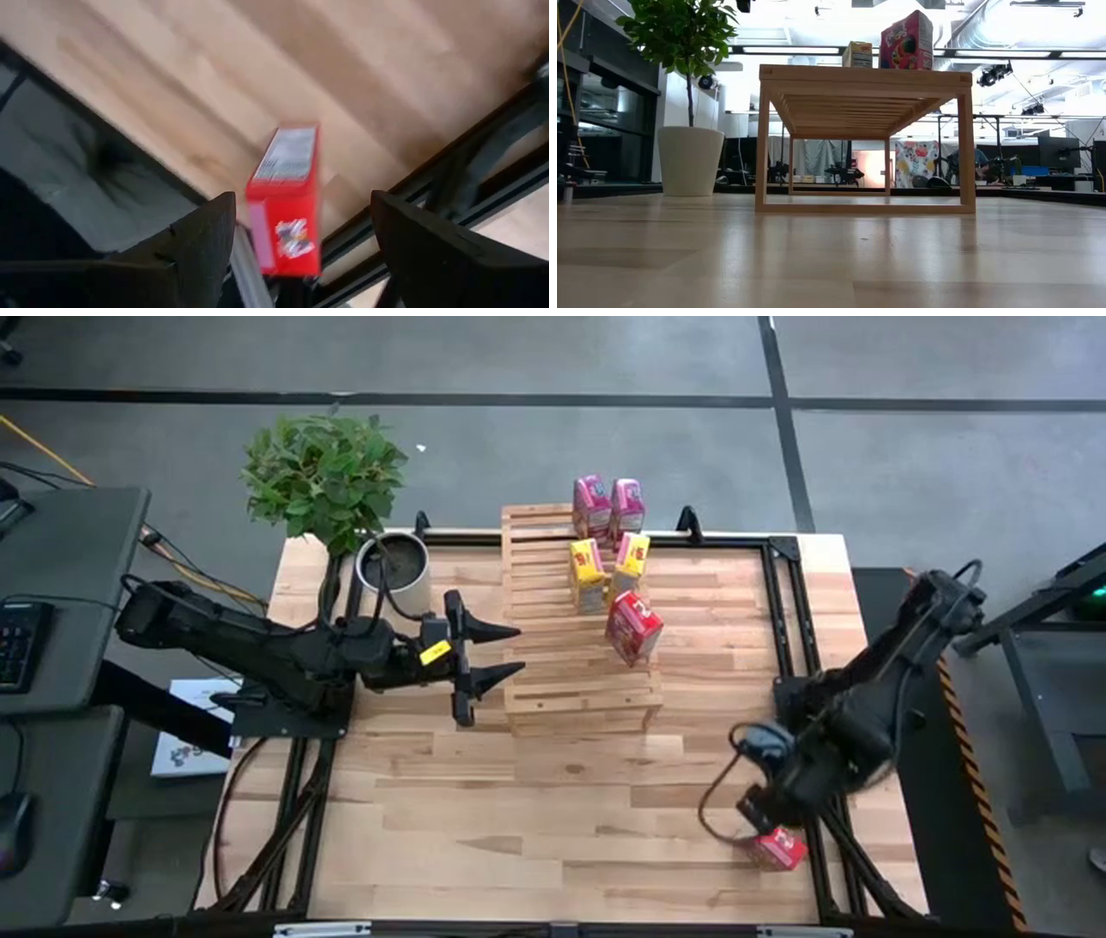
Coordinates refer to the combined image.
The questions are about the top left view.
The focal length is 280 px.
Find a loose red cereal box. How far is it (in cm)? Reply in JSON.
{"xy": [285, 201], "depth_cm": 17.2}
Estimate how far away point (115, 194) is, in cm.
39.9
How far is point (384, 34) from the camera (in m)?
0.232
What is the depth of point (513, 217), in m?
0.270
